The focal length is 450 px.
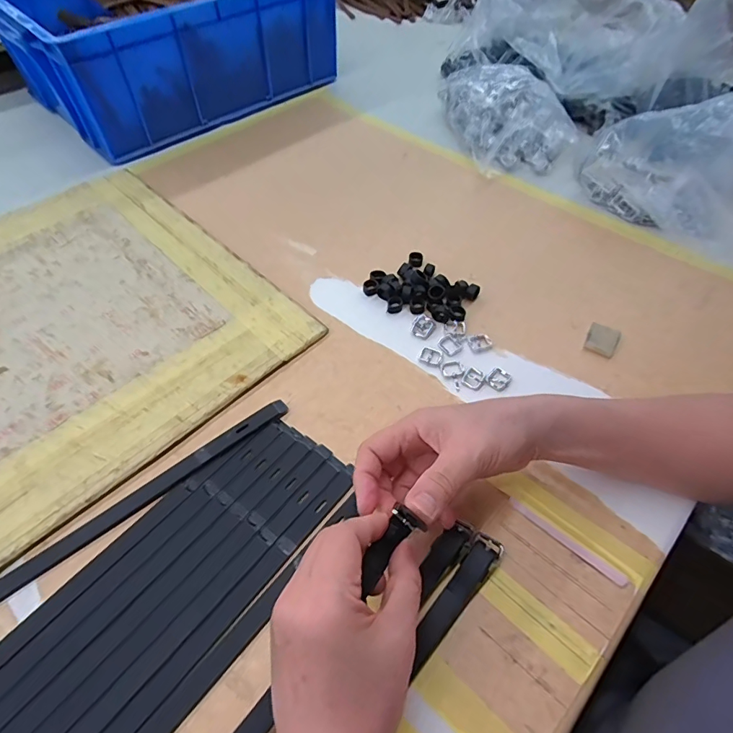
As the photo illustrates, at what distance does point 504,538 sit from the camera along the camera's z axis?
0.338 metres

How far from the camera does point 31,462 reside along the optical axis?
0.376 m

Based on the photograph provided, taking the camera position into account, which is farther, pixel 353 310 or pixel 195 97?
pixel 195 97

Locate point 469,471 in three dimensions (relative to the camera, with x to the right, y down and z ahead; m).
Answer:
(0.065, 0.066, 0.280)

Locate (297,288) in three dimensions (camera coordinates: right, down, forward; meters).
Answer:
(-0.078, -0.089, 0.507)

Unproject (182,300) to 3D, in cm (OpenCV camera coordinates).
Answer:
(-20.3, -7.3, 49.4)

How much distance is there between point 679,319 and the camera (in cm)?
47.8

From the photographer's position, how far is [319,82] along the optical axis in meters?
0.835

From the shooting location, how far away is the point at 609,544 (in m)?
0.333

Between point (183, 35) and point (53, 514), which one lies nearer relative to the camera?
point (53, 514)

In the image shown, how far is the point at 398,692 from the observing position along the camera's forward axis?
21.9 centimetres

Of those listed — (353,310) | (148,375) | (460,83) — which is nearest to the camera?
(148,375)

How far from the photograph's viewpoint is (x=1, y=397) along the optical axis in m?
0.419

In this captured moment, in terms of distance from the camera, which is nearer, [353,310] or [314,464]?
[314,464]

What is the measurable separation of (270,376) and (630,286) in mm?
411

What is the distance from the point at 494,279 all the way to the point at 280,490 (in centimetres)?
33.9

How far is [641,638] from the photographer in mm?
422

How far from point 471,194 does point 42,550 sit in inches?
24.61

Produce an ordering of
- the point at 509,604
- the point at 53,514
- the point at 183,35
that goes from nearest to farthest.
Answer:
1. the point at 509,604
2. the point at 53,514
3. the point at 183,35

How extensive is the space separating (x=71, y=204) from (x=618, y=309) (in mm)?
703

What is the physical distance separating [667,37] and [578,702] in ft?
2.881

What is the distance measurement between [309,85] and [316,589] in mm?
873

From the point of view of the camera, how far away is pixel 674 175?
62.5 cm
